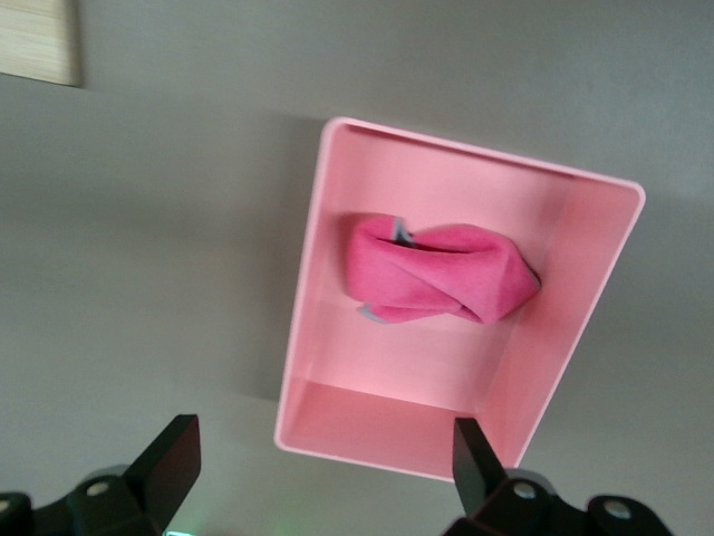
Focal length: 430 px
Operator: What's the camera's distance to pixel x=249, y=150?
Robot: 41.6 cm.
Operator: Give me the depth of pixel x=559, y=21.
Robot: 36.1 cm.
Operator: Tell me the distance from the camera to pixel x=472, y=422.
Robot: 14.2 cm.
Operator: What's the front-to-back distance from pixel x=646, y=296 to pixel x=453, y=487, relative to the camera?
Robot: 12.0 cm.
Operator: Find the distance between pixel x=46, y=230 and the camera.
Robot: 45.8 cm.
Operator: Let me know the depth of pixel x=566, y=106.
Robot: 38.7 cm.
